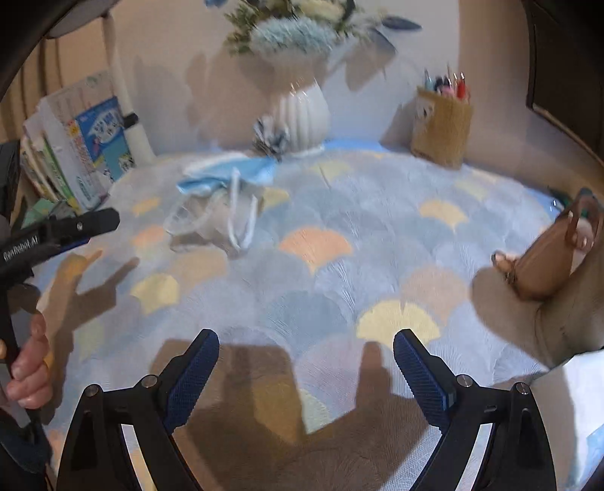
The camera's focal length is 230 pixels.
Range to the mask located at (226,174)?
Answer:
Roughly 17.7 cm.
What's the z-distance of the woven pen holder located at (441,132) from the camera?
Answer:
Roughly 24.7 cm.
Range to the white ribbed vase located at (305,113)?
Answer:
Roughly 26.2 cm.
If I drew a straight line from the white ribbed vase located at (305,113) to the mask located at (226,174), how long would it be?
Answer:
Roughly 16.7 cm.
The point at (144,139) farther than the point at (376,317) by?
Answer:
Roughly 19.9 cm.
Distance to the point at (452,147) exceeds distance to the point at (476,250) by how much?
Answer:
Roughly 8.3 cm.
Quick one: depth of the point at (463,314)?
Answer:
Roughly 13.6 cm.
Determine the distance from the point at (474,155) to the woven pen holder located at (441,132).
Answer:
Roughly 15.7 cm.
